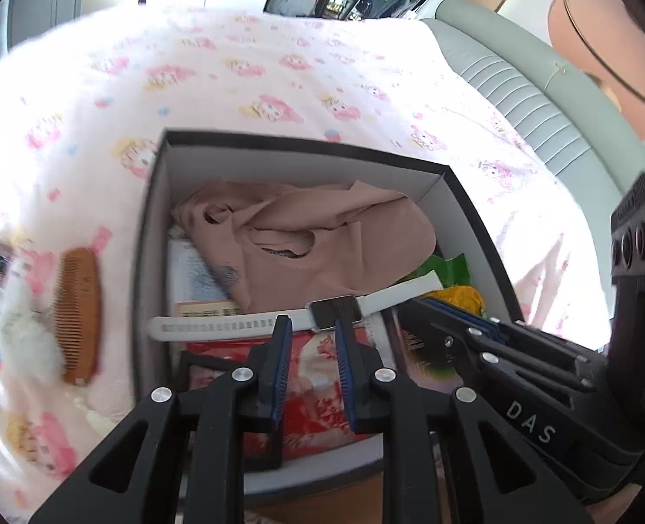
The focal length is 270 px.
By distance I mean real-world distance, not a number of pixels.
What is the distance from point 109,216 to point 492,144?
0.68 meters

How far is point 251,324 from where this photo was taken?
15.8cm

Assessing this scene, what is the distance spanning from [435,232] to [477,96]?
748mm

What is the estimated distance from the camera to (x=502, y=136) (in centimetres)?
48.4

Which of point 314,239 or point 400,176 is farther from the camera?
point 400,176

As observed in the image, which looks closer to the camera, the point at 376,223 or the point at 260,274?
the point at 260,274

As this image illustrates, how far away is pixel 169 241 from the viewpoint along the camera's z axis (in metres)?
0.19

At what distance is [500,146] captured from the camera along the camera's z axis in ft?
1.53

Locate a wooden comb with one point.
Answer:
(78, 312)

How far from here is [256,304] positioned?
18.4 cm

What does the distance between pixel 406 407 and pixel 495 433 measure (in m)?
0.03

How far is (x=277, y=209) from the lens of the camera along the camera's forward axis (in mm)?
216

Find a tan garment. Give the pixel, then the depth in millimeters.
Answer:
(313, 242), 220 millimeters

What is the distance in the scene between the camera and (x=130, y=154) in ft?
0.75

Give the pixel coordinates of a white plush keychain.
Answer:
[25, 329]

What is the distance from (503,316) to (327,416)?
18.7cm

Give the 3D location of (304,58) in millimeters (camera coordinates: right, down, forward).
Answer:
(-40, -525, 545)

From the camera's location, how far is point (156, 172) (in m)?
0.15

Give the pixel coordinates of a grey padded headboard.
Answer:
(543, 99)

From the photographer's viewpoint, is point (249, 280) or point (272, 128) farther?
point (272, 128)

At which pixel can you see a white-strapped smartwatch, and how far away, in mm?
(234,320), 153 mm

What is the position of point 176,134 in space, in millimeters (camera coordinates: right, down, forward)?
(-115, -101, 172)
